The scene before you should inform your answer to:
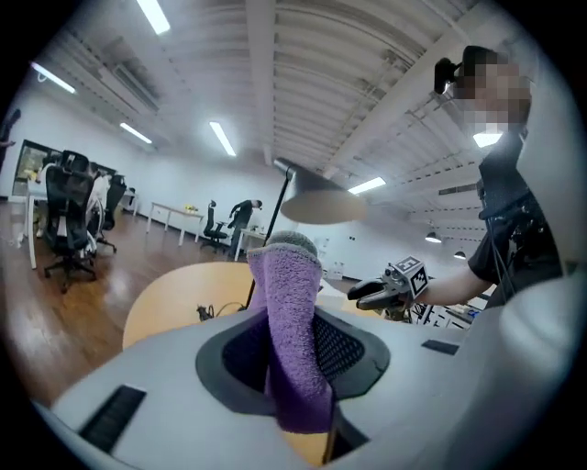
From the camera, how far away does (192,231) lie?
3458mm

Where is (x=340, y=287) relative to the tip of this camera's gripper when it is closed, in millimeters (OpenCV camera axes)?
(1224, 1318, 3142)

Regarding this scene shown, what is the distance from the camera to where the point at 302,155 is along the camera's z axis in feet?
10.600

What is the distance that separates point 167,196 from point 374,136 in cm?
511.4

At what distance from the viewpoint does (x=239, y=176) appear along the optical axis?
3558 millimetres

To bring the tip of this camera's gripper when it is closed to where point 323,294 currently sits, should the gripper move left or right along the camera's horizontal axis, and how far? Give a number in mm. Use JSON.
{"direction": "right", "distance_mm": 121}

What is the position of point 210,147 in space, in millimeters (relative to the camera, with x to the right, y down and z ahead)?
(-2291, -2432, 3209)

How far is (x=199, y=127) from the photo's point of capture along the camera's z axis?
7.857 ft

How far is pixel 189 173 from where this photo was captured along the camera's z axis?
328.8 centimetres

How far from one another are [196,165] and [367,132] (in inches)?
166.57

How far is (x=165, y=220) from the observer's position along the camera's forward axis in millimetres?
3281

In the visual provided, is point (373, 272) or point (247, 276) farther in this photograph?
point (373, 272)

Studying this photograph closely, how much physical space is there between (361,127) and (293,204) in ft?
7.753

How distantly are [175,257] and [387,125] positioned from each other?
12.173 ft

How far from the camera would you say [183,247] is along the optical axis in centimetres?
252.5

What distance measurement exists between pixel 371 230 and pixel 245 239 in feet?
12.902

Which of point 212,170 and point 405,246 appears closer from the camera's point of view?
point 212,170

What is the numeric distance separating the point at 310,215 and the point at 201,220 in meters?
3.687

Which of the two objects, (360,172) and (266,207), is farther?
(266,207)

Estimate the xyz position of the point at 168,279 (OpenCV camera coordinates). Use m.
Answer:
(-0.449, 0.168, 0.392)

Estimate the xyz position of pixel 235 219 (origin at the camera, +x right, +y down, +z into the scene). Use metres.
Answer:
(-1.335, -0.322, 3.131)

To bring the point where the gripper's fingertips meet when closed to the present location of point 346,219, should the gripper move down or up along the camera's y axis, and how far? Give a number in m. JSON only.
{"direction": "up", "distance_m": 0.079}

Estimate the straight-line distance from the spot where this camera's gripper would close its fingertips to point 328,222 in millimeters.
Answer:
189

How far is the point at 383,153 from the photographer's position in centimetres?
214.2

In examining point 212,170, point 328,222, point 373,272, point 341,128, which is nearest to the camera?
point 328,222

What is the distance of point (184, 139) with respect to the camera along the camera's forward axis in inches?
124.20

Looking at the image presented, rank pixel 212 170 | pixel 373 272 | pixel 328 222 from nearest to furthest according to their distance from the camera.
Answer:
pixel 328 222 < pixel 212 170 < pixel 373 272
